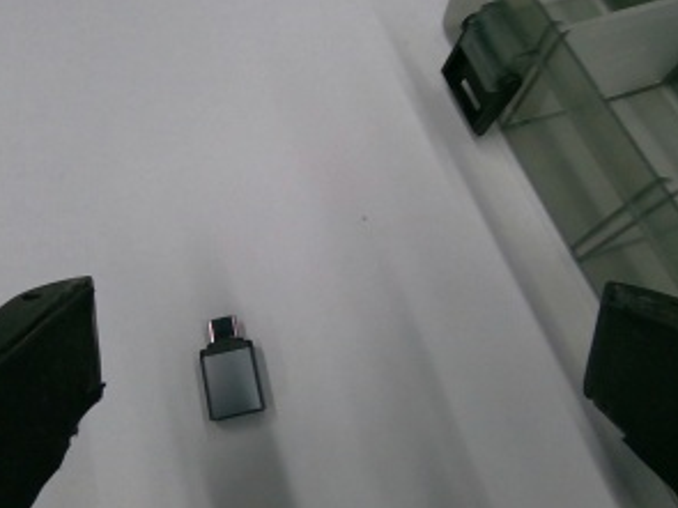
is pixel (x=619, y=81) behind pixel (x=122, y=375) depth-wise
Yes.
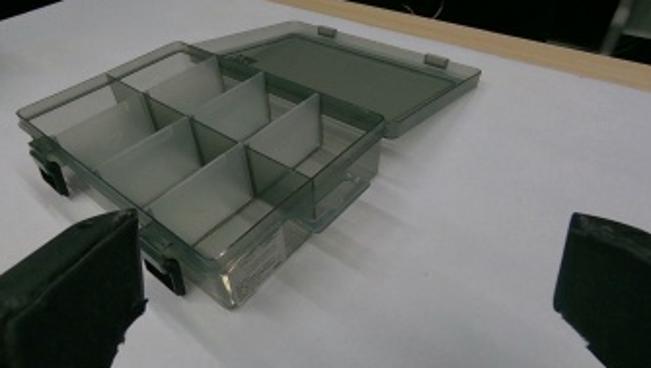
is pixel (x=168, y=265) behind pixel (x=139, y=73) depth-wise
No.
